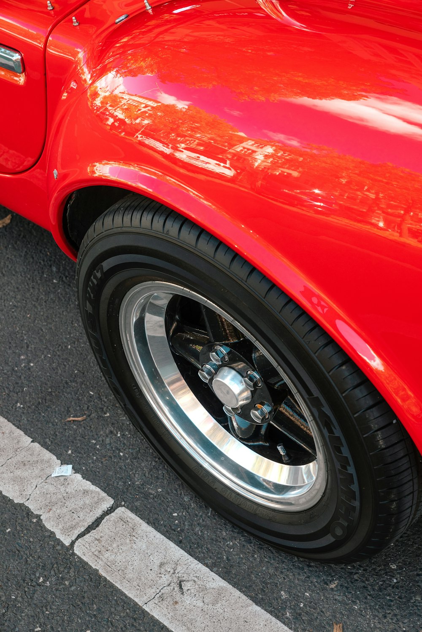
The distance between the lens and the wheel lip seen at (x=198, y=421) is one hundred forty-two centimetres.
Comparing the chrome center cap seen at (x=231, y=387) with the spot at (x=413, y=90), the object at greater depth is the chrome center cap seen at (x=231, y=387).
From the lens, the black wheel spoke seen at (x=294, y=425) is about one hundred thirty-two centimetres away.
